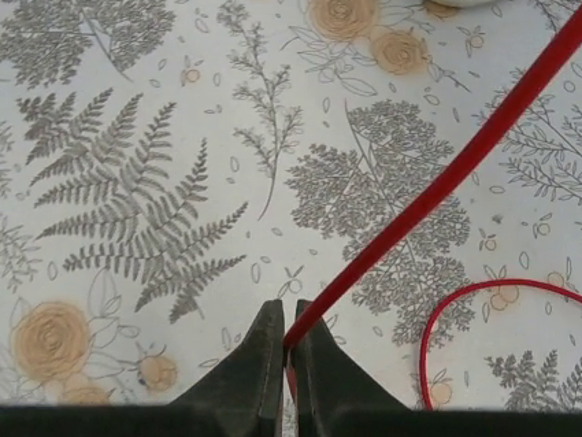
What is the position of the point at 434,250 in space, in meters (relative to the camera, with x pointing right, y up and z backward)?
(0.072, -0.016, -0.270)

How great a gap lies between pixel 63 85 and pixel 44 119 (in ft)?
0.07

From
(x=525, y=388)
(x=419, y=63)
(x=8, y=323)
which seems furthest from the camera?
(x=419, y=63)

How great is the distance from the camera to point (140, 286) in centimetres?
27.2

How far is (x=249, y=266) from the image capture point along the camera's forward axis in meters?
0.27

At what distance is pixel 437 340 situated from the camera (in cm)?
25.7

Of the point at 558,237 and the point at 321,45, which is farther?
the point at 321,45

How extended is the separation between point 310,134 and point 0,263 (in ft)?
0.58

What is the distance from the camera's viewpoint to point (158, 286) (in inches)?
10.69

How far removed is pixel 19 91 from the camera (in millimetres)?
308

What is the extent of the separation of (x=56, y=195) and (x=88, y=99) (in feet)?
0.19

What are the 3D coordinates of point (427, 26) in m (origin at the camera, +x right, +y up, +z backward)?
(0.077, 0.107, -0.305)

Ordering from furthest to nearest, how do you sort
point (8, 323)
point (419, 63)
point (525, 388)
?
point (419, 63)
point (8, 323)
point (525, 388)

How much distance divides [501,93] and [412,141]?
0.06 metres

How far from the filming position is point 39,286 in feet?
0.90

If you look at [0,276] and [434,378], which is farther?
[0,276]

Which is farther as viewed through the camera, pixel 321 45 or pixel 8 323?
pixel 321 45

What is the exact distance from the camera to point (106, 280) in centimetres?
27.4

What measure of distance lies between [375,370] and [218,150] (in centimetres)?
14.0

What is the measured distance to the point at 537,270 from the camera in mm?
264

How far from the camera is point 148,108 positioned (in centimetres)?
30.0

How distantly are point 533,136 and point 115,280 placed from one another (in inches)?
9.06

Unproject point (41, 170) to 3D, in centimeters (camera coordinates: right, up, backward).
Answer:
(-13.5, 2.6, -29.3)
